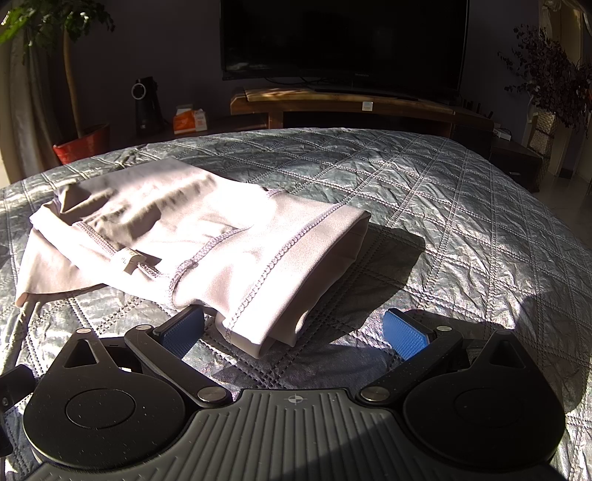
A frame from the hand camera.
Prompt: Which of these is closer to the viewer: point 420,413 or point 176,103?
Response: Point 420,413

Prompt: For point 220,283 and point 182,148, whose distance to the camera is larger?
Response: Point 182,148

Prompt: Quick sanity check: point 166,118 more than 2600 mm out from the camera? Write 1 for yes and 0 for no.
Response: 0

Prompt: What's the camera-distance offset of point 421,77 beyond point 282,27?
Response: 171 mm

